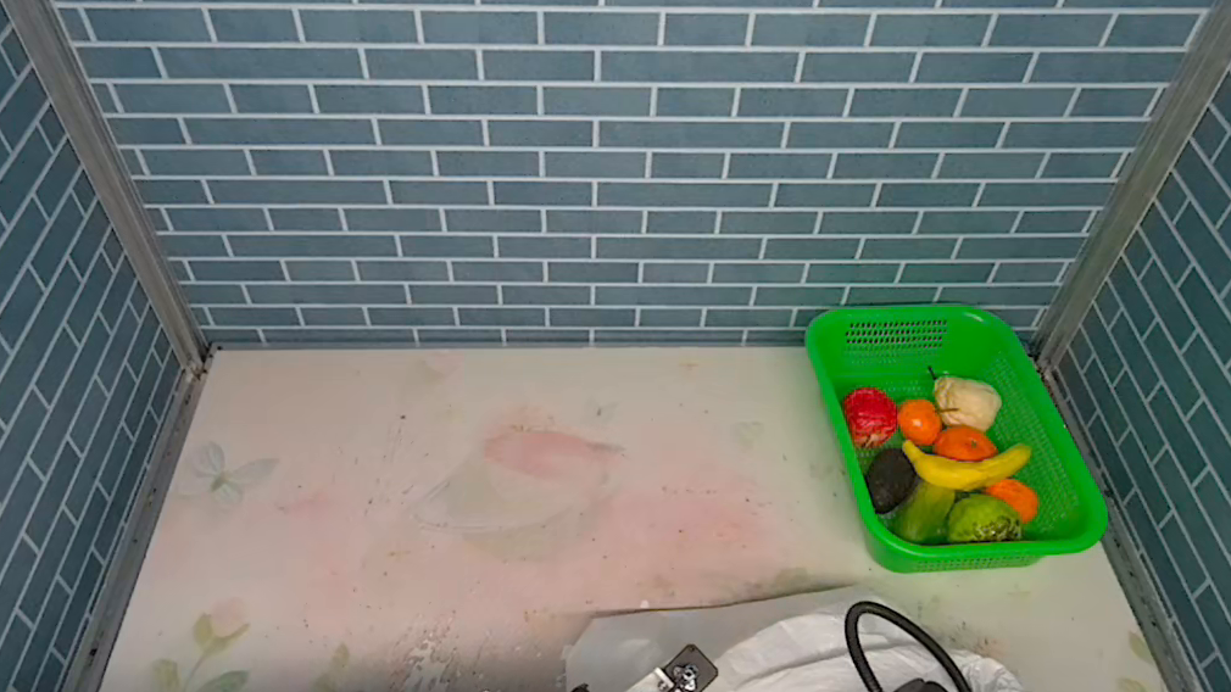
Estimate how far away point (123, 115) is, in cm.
101.0
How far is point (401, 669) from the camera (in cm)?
93.7
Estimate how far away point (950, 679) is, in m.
0.748
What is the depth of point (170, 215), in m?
1.118
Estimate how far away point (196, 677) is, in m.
0.933
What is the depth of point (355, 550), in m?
1.042
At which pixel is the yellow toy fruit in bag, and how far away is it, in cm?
(935, 474), 101.5 cm
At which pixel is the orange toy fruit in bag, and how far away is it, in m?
(962, 441), 1.075 m
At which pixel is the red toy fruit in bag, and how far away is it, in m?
(872, 414), 1.092 m
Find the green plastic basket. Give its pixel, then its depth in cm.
(954, 442), 107.3 cm
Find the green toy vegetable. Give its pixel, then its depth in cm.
(924, 515), 100.7 cm
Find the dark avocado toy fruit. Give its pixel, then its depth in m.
(892, 474), 1.041 m
